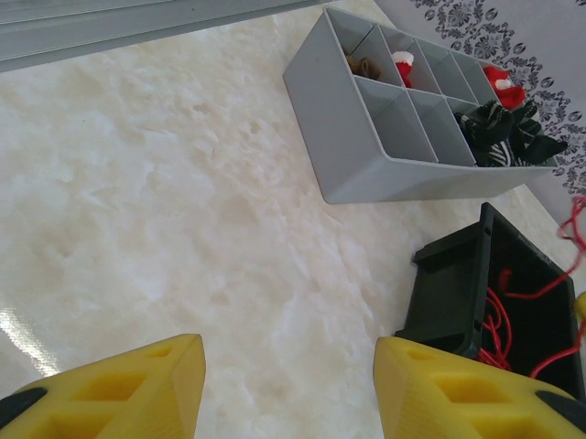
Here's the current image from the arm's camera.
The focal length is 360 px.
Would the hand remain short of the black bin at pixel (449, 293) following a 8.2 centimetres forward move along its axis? yes
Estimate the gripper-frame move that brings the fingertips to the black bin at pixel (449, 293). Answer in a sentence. Move the gripper 12.8 centimetres right, 10.5 centimetres down and 16.4 centimetres forward.
